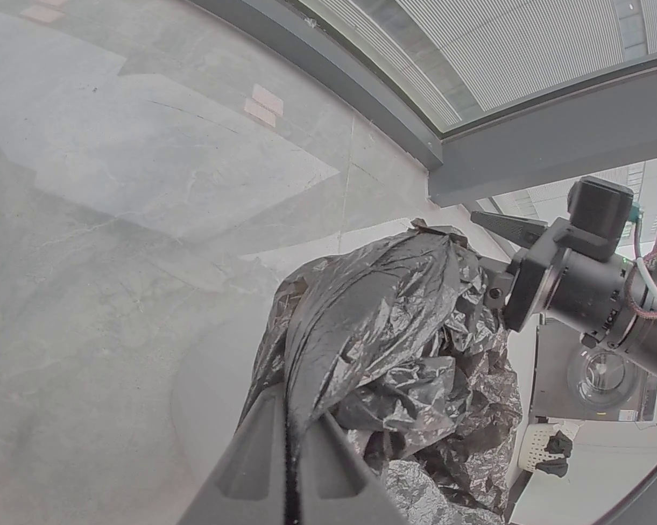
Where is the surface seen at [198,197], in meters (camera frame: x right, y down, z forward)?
(-0.141, -0.071, 0.279)

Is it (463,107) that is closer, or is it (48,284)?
(48,284)

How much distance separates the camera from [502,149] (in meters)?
0.512

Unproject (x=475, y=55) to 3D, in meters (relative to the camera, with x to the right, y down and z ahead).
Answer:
(0.287, -0.374, 0.413)

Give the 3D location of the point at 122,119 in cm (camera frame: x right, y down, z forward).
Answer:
(-21.3, -15.2, 22.3)

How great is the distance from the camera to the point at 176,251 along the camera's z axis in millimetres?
261

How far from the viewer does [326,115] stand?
0.419m

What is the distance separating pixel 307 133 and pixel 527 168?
16.69 inches

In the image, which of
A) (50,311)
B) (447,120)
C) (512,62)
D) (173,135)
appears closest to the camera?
(50,311)

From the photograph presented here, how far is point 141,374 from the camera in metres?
0.227

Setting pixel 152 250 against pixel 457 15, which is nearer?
pixel 152 250

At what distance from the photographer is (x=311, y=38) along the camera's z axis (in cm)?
36.0

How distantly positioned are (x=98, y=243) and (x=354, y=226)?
34.0 cm

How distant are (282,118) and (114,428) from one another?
42.6 cm

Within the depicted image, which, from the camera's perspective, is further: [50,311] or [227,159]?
[227,159]

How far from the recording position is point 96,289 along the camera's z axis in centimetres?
20.4

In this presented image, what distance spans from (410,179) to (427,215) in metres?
0.095

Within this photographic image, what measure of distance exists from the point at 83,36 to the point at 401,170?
0.566m

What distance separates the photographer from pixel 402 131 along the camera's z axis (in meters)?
0.528

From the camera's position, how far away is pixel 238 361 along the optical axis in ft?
0.978

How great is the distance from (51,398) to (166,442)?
0.407ft

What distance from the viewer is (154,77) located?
0.243m

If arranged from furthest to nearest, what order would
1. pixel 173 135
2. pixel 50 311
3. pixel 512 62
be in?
pixel 512 62, pixel 173 135, pixel 50 311
